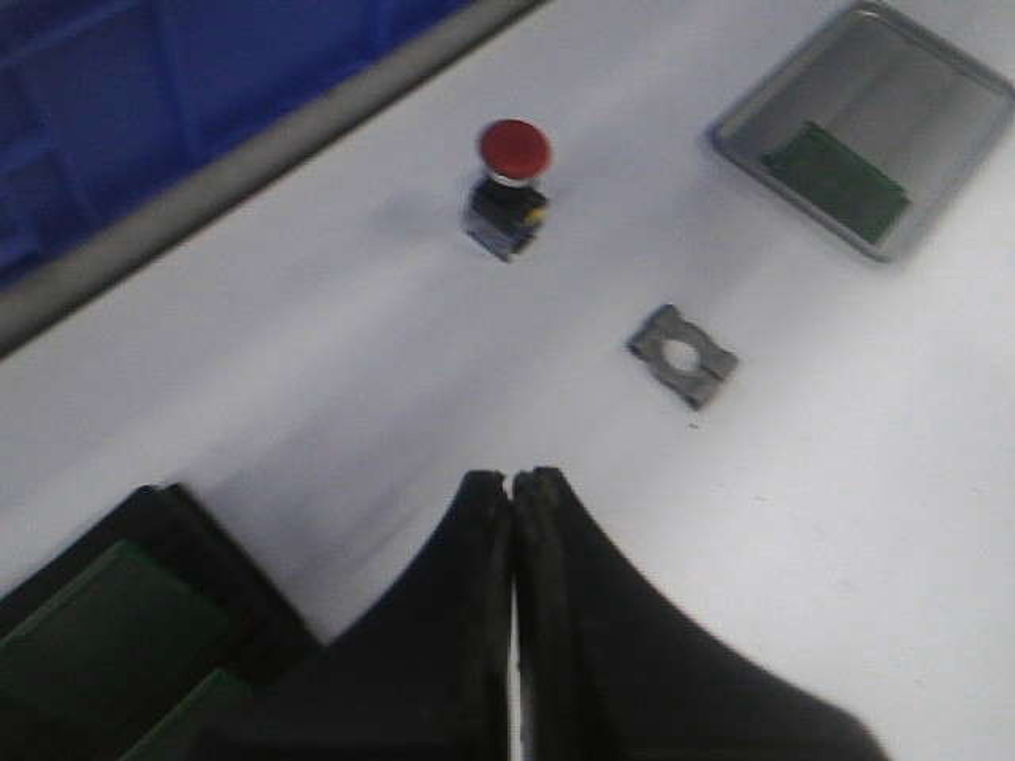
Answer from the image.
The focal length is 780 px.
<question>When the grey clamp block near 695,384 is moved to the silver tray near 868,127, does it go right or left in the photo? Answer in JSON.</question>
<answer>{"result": "right"}</answer>
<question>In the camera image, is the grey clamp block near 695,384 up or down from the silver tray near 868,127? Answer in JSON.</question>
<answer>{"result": "down"}</answer>
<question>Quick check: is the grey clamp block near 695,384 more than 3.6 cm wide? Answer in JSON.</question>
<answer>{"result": true}</answer>
